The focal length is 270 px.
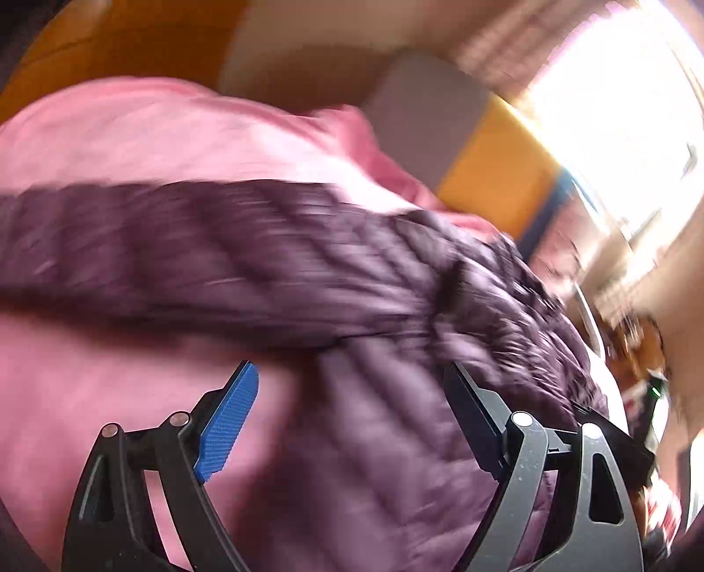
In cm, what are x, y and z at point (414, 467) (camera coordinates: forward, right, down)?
(11.8, 3.2, 9.0)

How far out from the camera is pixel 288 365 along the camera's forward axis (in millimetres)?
155

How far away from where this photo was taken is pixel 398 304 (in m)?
0.19

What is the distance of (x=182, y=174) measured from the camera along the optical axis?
0.676 feet

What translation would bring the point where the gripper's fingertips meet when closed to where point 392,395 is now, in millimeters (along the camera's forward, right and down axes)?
(15, 23, 23)

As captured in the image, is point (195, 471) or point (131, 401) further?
point (131, 401)

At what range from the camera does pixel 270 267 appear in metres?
0.16

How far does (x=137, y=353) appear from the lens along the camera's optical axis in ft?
0.39

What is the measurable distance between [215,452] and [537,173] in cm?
112.0

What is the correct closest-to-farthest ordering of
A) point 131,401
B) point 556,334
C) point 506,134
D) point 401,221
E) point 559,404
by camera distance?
point 131,401 → point 559,404 → point 401,221 → point 556,334 → point 506,134

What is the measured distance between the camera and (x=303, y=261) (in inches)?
6.73

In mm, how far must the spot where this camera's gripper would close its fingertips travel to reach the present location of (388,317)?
54

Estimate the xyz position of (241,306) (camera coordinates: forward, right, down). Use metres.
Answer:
(0.141, -0.061, 0.007)

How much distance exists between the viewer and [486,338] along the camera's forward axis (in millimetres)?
208

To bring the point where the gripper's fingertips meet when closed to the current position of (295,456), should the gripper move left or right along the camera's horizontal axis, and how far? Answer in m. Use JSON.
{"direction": "left", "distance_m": 0.028}

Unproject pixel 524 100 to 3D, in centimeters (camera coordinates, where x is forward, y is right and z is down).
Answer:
(70.2, 68.1, -76.7)

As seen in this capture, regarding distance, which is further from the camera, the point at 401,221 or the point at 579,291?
the point at 579,291

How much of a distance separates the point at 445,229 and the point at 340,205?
0.413ft

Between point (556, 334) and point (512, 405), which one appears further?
point (556, 334)

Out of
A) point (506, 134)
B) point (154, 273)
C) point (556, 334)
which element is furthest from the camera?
point (506, 134)

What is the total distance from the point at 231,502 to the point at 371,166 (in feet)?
2.87

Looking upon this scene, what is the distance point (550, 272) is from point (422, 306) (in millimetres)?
945

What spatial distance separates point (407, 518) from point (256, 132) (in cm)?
42.2

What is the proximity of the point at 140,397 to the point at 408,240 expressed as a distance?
242 mm

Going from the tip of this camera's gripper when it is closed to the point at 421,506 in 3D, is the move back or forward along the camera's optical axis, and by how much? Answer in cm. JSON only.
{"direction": "back", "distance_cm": 2.8}

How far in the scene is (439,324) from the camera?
0.20 metres

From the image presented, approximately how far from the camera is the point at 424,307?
203 millimetres
